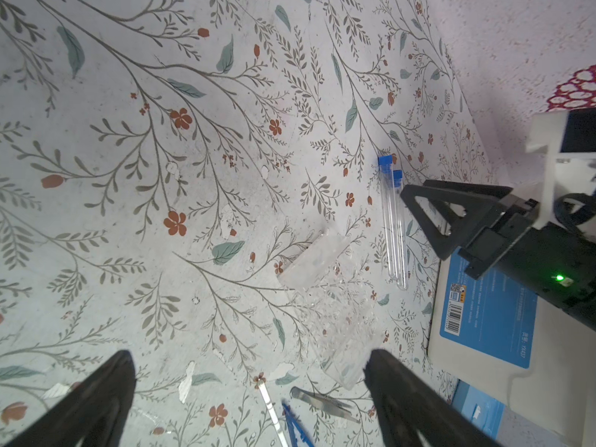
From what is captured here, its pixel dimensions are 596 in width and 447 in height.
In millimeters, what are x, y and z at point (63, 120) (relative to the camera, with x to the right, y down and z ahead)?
(-145, -60, 132)

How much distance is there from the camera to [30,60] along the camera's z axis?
120 mm

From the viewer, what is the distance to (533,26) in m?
0.45

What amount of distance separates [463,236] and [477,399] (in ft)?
1.77

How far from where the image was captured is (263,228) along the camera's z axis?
23.5 centimetres

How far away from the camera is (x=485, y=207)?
25.4 centimetres

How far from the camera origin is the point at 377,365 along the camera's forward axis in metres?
0.10

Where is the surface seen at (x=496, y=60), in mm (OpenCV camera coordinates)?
(335, -262, 498)

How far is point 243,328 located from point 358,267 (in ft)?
0.55

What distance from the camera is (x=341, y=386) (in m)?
0.33

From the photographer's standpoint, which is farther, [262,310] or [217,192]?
[262,310]

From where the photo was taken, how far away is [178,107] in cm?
17.8

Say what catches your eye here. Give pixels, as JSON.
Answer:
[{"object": "see-through tube holder", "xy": [336, 321]}]

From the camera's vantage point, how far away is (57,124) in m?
0.13

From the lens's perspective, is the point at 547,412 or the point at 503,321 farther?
the point at 503,321

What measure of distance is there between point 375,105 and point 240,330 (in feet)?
0.99

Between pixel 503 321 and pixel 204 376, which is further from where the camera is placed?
pixel 503 321

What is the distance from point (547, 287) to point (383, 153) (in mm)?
198
